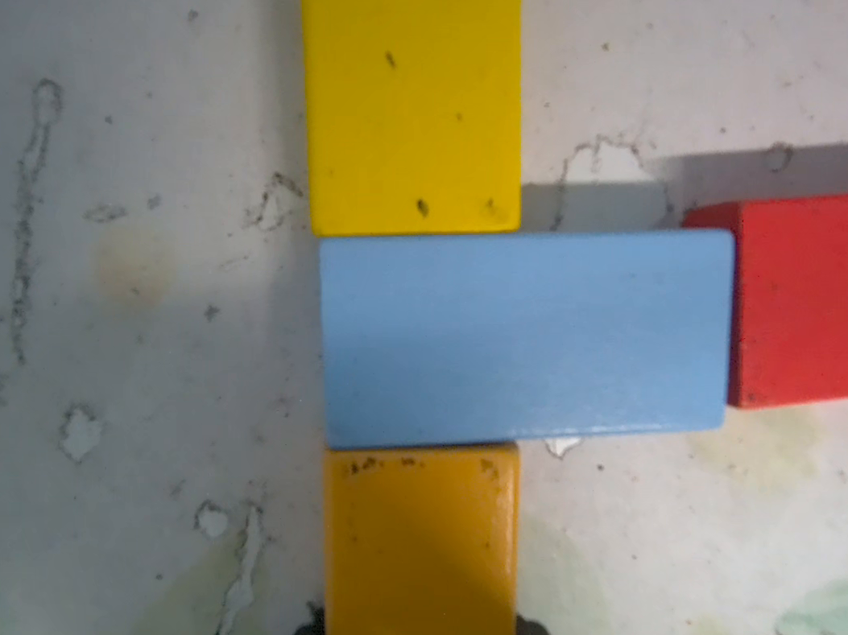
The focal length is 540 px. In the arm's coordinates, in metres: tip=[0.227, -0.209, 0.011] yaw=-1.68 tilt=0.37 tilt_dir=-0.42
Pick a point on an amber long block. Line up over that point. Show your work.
Amber long block: pixel (420, 534)
Where the gripper would land: (421, 618)
Offset right in the image: about -0.003 m
Offset up in the image: about 0.023 m
Image right, in the arm's axes = (cos(yaw), sin(yaw)) = (cos(-1.68), sin(-1.68)) = (-0.109, -0.994)
Image up, in the arm's axes = (-sin(yaw), cos(yaw)) = (0.994, -0.109)
Move = offset right * image right + offset up * image up = -0.003 * (-0.109, -0.994) + 0.023 * (0.994, -0.109) = (0.023, 0.000) m
Goal = tip + move = (0.227, -0.209) + (0.023, 0.000) = (0.250, -0.209) m
Distance to move = sqrt(0.023^2 + 0.000^2) = 0.023 m
Already lined up (within 0.02 m)? 0.023 >= 0.02, so no
